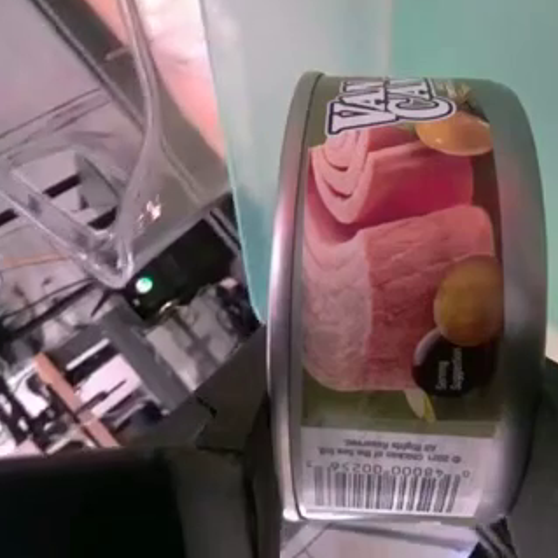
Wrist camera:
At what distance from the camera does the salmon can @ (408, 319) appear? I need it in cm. approx. 7.5 cm
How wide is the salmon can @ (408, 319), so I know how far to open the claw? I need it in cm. approx. 3.7 cm
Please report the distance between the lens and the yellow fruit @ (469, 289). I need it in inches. approx. 2.9 in
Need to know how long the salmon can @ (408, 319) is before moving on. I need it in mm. approx. 68 mm
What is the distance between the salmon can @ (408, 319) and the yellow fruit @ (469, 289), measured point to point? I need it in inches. approx. 0.4 in
